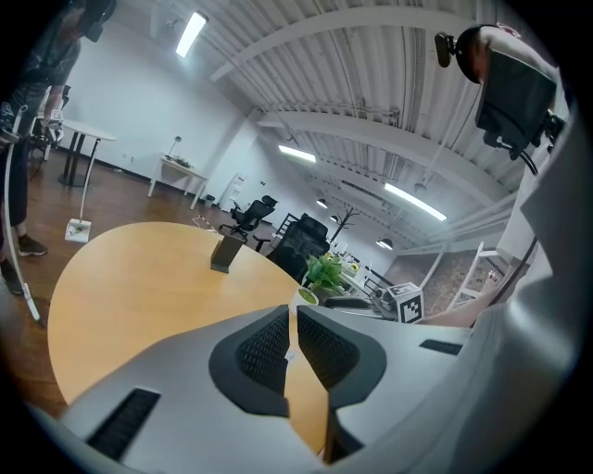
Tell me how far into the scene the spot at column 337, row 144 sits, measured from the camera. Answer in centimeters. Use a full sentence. The camera is separated from the spot at column 337, row 144 by 297.4 cm.
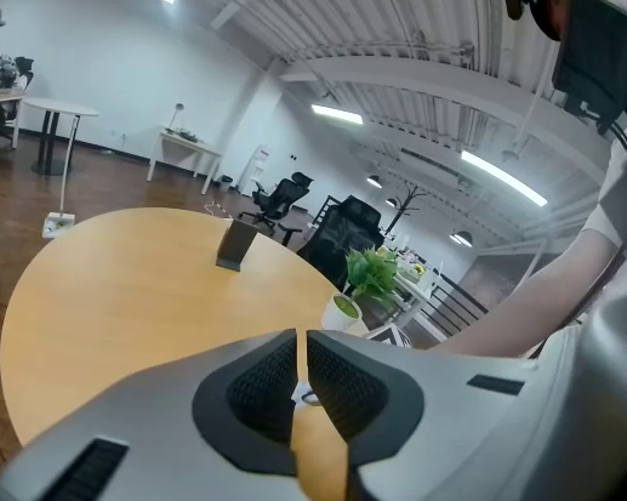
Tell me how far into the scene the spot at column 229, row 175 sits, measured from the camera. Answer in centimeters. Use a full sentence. The camera is separated from the spot at column 229, row 175 by 356.9 cm.
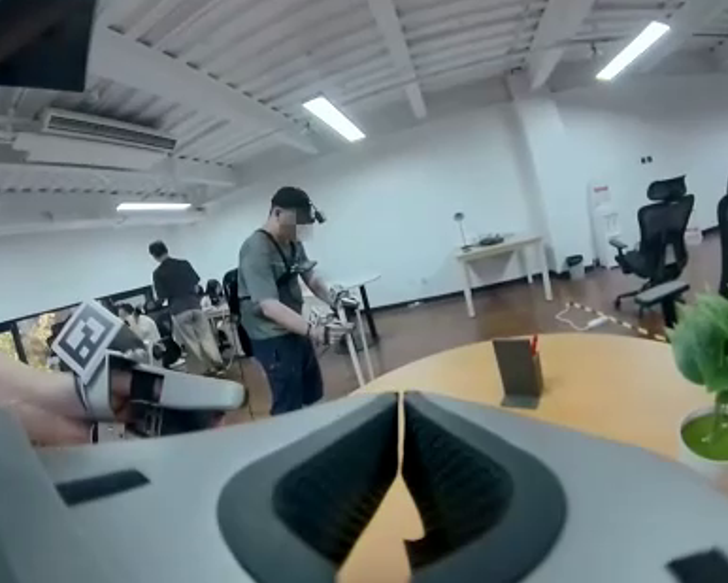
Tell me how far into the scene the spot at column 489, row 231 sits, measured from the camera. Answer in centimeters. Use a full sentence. The camera is separated from the spot at column 489, row 231 by 371.8 cm.
